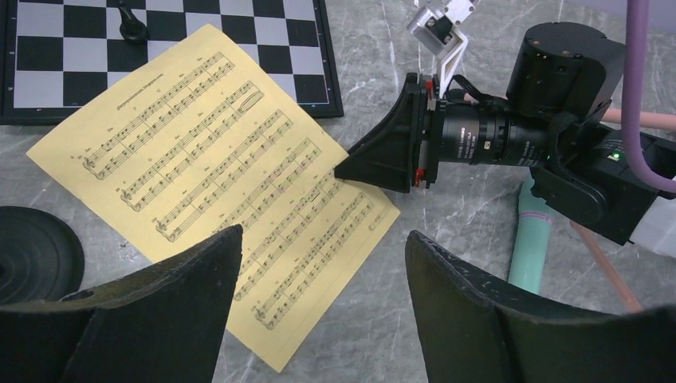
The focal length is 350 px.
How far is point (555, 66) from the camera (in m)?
0.24
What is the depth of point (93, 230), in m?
0.31
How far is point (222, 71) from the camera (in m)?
0.35
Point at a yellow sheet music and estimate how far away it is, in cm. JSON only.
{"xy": [193, 155], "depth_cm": 33.5}
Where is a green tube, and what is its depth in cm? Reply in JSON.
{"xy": [536, 213], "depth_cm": 40.9}
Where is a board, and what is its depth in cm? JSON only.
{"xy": [71, 56], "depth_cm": 31.9}
